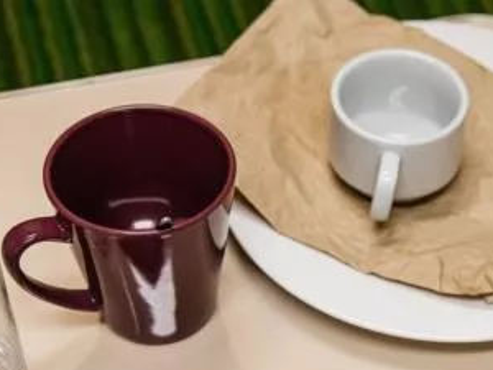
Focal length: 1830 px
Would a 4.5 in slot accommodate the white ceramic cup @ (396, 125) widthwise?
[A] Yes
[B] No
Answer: A
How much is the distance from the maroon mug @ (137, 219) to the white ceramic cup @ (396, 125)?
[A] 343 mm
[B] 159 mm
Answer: B
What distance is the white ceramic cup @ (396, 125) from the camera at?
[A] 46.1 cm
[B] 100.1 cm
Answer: B
